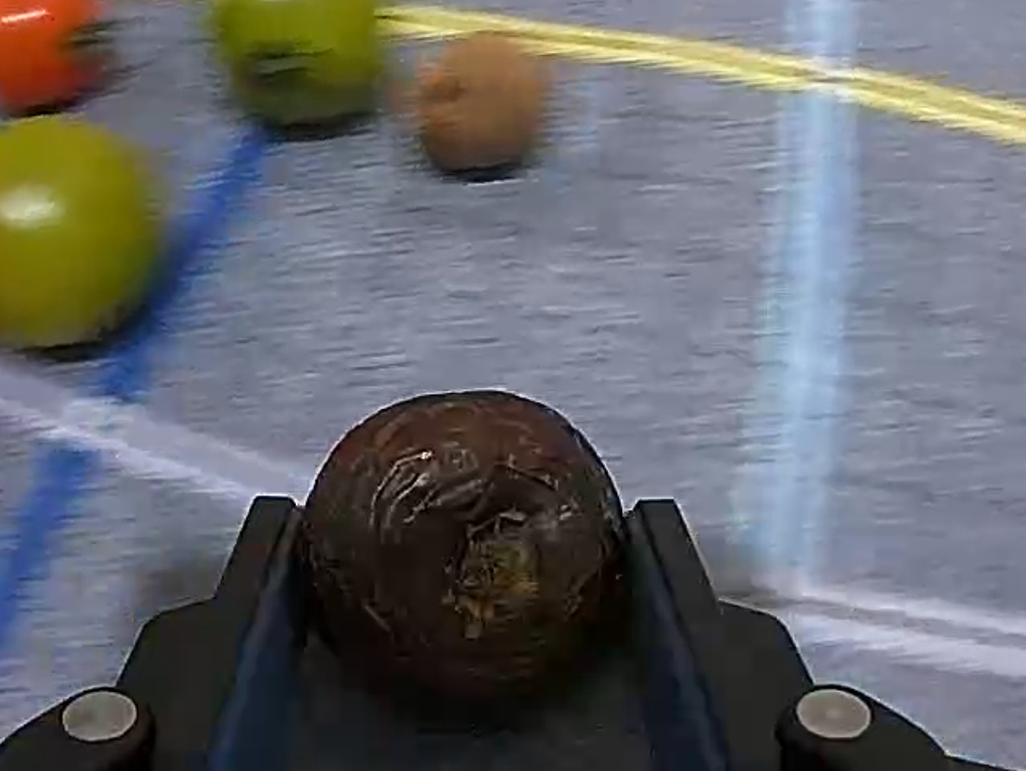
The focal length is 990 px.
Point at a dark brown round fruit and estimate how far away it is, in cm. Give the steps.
Position in the image: (465, 544)
Edges: (306, 555), (619, 555)
Size in the image = 619 − 306 = 313 px
True size ≈ 3.5 cm
Distance = focal length × true size ÷ size in the image = 990 × 3.5 ÷ 313 = 11.1 cm
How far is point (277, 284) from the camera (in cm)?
16.5
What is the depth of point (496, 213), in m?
0.172
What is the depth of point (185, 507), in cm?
13.9
